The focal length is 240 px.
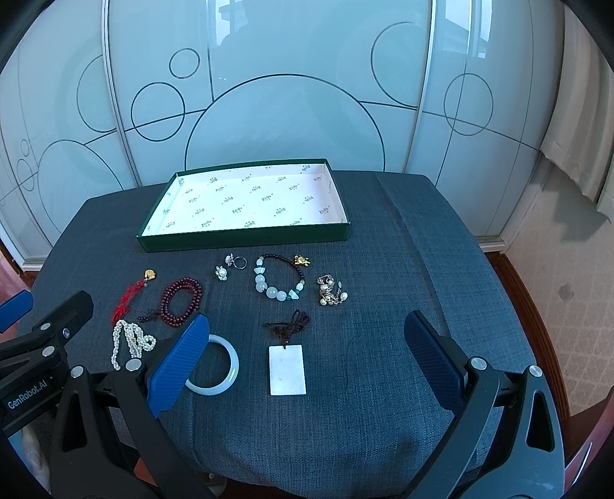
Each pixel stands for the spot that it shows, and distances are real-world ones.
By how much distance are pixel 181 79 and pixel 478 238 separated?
118.9 cm

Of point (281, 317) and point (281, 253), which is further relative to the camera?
point (281, 253)

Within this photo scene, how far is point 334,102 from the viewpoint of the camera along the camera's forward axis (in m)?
0.43

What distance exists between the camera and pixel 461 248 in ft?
1.14

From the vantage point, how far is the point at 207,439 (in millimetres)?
157

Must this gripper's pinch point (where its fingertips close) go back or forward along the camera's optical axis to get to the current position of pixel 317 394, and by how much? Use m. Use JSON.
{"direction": "forward", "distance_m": 0.071}

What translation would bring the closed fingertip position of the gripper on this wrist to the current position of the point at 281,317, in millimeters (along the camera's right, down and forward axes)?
(-31, 43, 133)

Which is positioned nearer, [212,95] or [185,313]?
[185,313]

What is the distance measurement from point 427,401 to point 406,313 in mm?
114

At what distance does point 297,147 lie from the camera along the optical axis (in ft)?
1.66

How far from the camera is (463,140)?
20.61 inches

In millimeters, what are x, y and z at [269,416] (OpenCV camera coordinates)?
(-36, 161, 182)

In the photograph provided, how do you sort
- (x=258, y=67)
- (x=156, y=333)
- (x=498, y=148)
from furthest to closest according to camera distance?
(x=498, y=148)
(x=258, y=67)
(x=156, y=333)

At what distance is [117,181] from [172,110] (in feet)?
0.93

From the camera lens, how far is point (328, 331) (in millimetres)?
250

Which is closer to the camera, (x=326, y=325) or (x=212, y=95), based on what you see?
(x=326, y=325)

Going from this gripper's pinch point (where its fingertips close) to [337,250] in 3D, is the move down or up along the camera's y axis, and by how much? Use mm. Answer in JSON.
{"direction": "up", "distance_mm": 34}

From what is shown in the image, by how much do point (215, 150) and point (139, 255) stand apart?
300mm

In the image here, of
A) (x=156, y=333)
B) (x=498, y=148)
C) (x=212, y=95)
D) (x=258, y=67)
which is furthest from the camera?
(x=498, y=148)

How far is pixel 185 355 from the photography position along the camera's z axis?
8.0cm

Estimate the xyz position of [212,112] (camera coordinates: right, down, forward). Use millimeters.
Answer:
(-205, -295, 420)

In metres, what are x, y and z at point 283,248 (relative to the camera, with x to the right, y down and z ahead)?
(-0.033, 0.000, 0.338)

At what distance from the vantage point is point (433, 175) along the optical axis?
612mm

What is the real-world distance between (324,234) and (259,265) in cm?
10.1

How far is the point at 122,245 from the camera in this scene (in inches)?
13.17

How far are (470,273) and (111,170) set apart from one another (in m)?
0.86

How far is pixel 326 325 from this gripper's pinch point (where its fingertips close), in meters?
0.14
